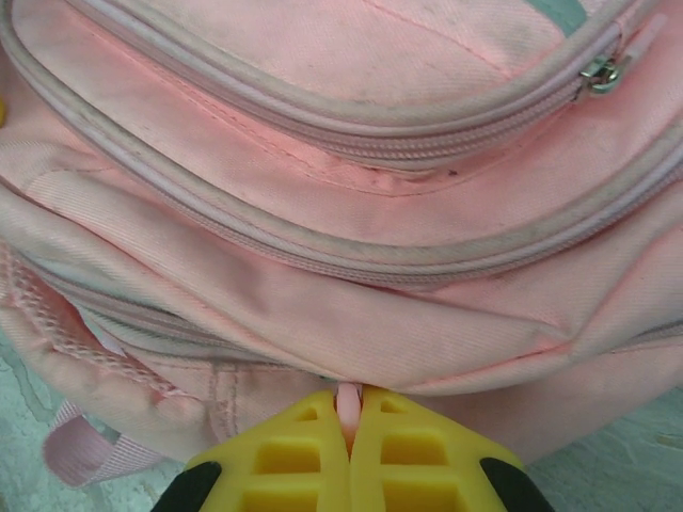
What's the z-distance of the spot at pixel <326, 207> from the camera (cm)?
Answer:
10.5 centimetres.
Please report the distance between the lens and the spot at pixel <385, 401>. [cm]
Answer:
8.5 centimetres.
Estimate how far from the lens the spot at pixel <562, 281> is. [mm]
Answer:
103 millimetres.
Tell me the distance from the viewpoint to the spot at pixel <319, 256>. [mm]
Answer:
102 millimetres.
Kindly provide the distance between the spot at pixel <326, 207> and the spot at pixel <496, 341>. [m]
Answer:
0.053 metres.
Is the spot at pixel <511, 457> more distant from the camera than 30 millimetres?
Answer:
Yep.
